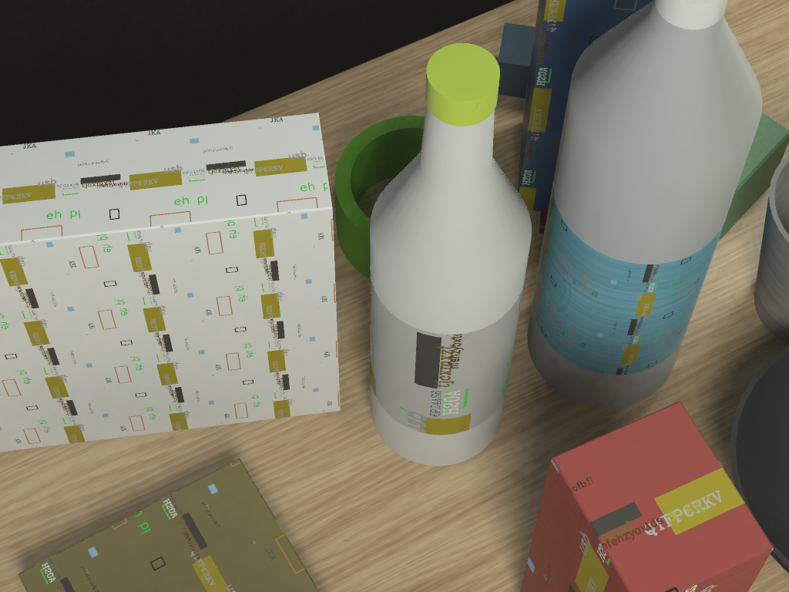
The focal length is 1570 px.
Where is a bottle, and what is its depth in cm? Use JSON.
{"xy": [447, 274], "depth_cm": 71.2}
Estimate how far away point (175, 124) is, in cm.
147.9
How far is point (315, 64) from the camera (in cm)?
151.3
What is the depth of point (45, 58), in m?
1.319
